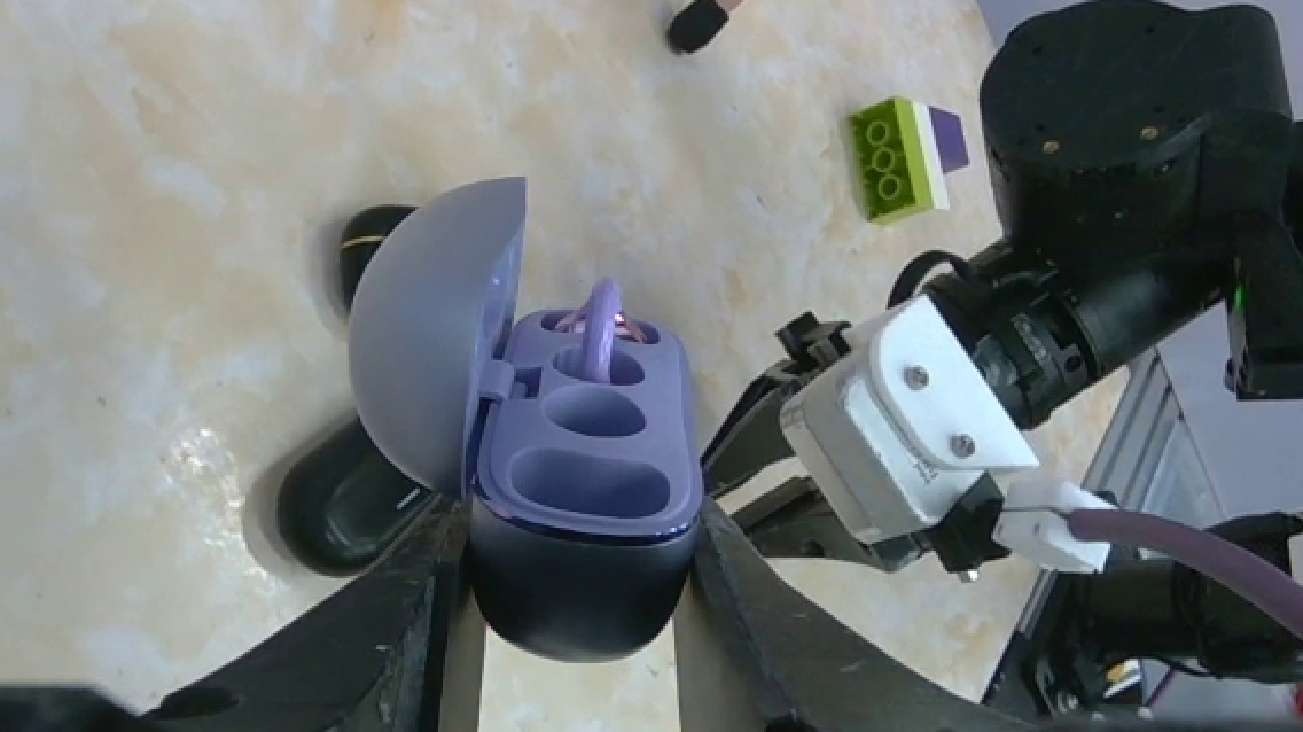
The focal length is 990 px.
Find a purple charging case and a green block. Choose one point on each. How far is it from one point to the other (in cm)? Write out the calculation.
Purple charging case: at (563, 450), depth ≈ 11.5 cm
Green block: at (900, 184), depth ≈ 55.6 cm
Gap across the image ≈ 22.1 cm
Depth gap = 55.6 - 11.5 = 44.1 cm
Straight-line distance = √(gap across the image² + depth gap²) = √(22.1² + 44.1²) = 49.3 cm
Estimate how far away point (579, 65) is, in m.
0.43
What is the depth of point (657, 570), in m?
0.11
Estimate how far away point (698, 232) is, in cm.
46.0
